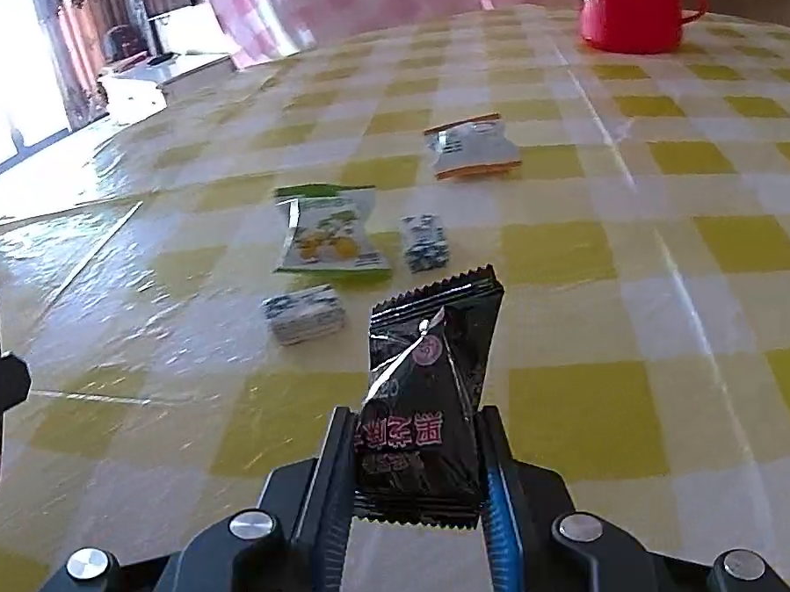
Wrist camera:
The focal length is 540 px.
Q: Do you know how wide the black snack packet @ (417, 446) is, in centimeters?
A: 2.4 centimeters
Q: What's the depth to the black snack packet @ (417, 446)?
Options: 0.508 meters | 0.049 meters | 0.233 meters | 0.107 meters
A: 0.107 meters
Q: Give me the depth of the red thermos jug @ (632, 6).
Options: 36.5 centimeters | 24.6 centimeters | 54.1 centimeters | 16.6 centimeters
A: 54.1 centimeters
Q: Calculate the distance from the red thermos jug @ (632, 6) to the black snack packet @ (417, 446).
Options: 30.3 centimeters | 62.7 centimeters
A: 62.7 centimeters
